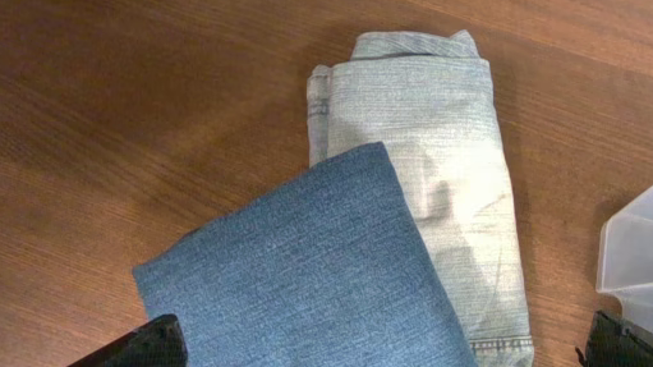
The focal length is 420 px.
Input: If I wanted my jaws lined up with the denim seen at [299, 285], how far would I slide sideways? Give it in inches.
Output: left 1.9 in
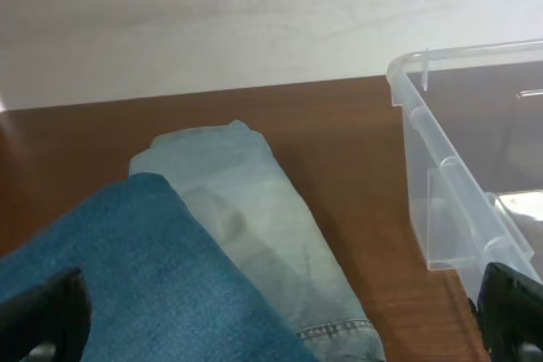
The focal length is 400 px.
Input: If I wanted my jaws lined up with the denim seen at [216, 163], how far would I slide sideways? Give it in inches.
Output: left 2.4 in
